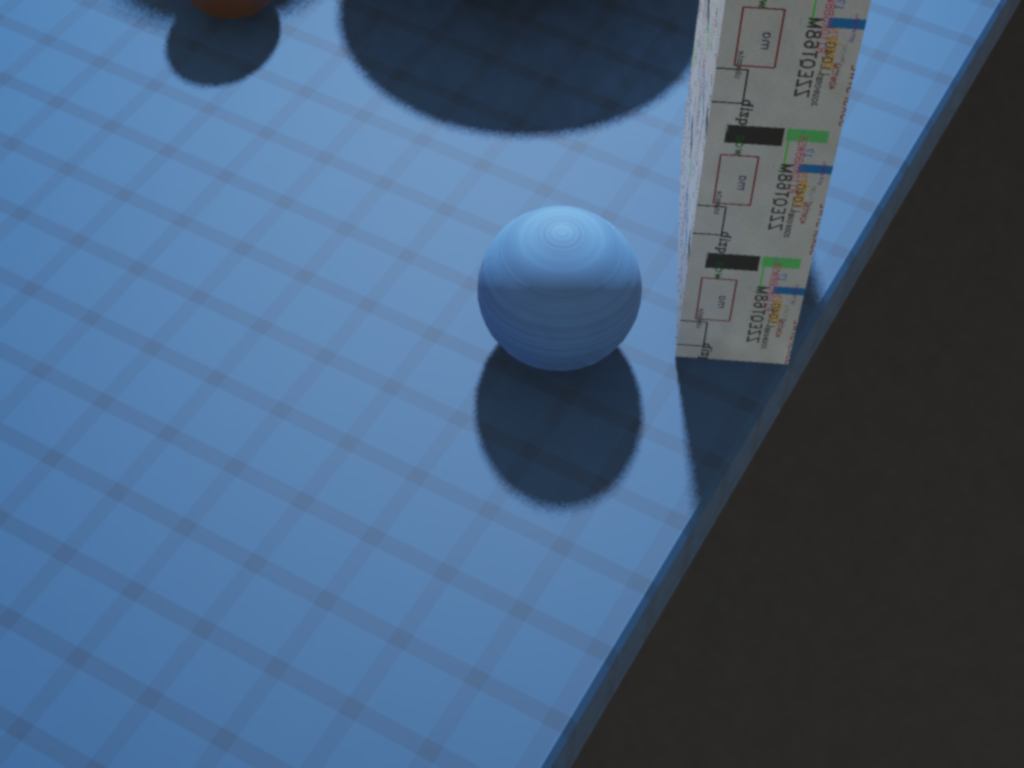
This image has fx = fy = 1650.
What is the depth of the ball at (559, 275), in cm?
52.3
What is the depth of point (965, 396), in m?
1.393
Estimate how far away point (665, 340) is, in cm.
55.4
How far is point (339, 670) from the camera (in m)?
0.477
